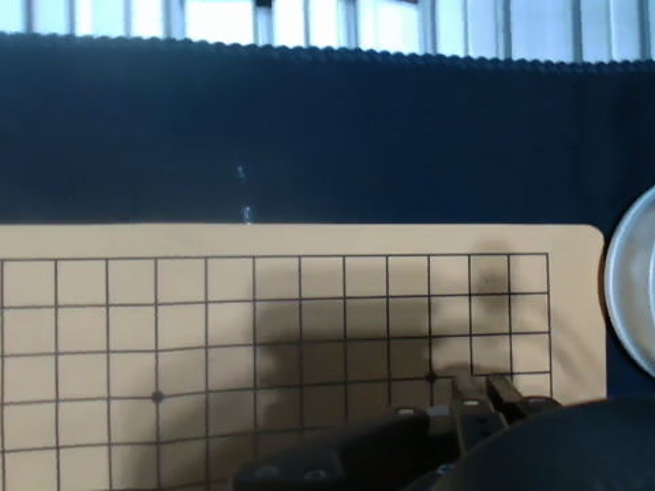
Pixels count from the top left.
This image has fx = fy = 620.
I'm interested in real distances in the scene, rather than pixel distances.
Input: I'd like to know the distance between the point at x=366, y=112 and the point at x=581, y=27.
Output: 14 centimetres or so.
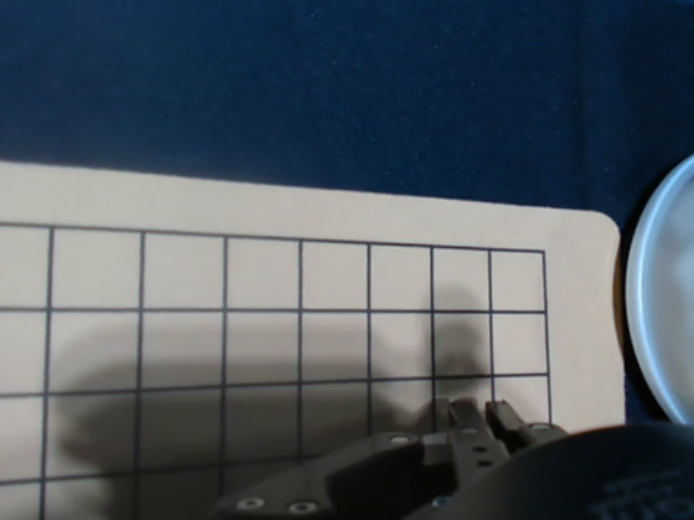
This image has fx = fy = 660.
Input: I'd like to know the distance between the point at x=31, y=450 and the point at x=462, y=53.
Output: 19 centimetres or so.
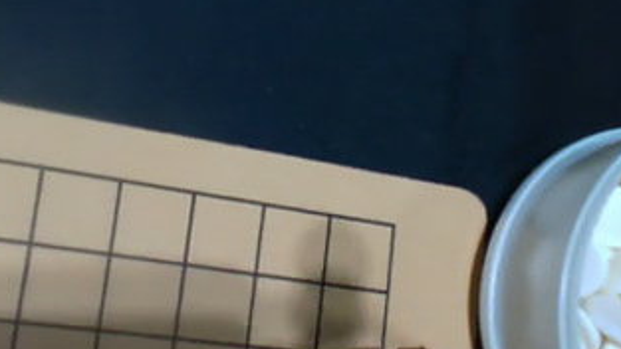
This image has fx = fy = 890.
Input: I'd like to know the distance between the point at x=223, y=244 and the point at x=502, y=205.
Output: 11 centimetres or so.
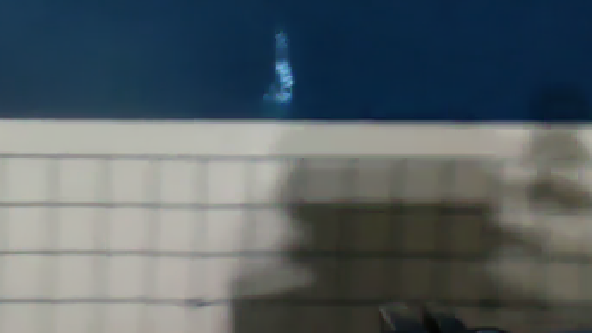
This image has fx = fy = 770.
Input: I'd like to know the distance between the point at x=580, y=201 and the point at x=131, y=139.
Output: 22 centimetres or so.
